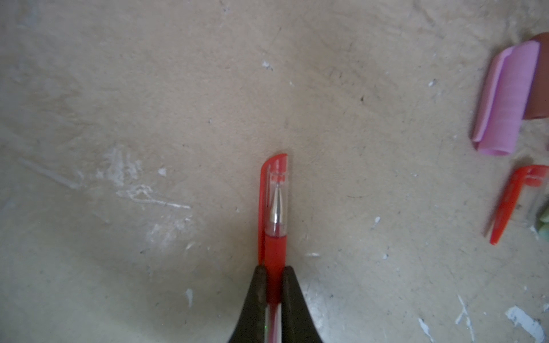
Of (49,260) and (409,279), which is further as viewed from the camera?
(409,279)

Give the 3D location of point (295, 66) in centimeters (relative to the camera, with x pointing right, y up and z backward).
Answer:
(1.1, 4.8, -9.5)

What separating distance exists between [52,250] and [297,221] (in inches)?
4.37

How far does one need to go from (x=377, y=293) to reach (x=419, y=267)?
2.8 cm

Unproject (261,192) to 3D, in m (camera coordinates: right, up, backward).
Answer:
(-0.006, -0.011, -0.095)

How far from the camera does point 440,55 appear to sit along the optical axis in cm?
10.5

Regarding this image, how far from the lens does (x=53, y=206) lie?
8.4 cm

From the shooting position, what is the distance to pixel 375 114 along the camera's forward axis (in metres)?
0.10

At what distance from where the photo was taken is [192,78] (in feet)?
0.29

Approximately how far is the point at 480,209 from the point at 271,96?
0.14 meters

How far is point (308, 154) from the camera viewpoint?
98mm

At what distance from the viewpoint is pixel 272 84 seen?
94 mm

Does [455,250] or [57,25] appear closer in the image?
[57,25]

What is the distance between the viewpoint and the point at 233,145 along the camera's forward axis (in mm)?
93

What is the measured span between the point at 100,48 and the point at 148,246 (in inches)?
3.36

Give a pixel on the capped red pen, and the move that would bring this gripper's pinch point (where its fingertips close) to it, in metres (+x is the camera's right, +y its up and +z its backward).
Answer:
(274, 246), offset (0.001, 0.016, 0.004)

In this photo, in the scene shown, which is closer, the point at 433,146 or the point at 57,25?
the point at 57,25

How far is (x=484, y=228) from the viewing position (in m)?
0.11
